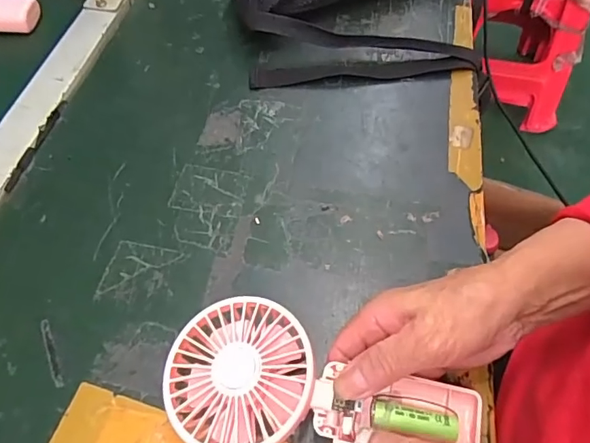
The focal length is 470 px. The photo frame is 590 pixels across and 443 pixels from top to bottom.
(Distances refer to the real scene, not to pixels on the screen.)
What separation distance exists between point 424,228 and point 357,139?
0.348ft

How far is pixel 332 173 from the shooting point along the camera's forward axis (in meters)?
0.41

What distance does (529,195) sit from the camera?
836 millimetres

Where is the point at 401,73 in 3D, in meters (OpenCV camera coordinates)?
(0.109, -0.152, 0.460)

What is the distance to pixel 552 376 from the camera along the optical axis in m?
0.34

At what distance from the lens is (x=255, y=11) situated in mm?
462

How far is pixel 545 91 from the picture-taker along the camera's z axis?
1.17m

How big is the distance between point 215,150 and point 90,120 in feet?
0.41

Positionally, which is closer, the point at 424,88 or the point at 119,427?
the point at 119,427

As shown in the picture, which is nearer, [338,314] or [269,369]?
[269,369]

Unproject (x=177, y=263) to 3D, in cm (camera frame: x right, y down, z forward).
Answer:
(-9.0, 3.0, 37.4)

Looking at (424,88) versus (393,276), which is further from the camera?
(424,88)

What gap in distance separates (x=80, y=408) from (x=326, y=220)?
0.21 meters

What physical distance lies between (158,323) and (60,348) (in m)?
0.07

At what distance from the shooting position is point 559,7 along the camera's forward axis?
1.00 meters

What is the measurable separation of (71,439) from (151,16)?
0.42 meters

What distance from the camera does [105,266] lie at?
1.232 feet

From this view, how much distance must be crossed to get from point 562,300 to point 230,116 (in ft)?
1.02

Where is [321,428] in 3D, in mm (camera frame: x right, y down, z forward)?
(17, 119, 291)

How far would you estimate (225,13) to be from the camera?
513mm

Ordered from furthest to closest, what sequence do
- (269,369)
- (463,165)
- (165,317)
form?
(463,165) > (165,317) > (269,369)

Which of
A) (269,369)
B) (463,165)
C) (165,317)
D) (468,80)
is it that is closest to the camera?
(269,369)

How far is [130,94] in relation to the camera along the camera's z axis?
1.519 ft
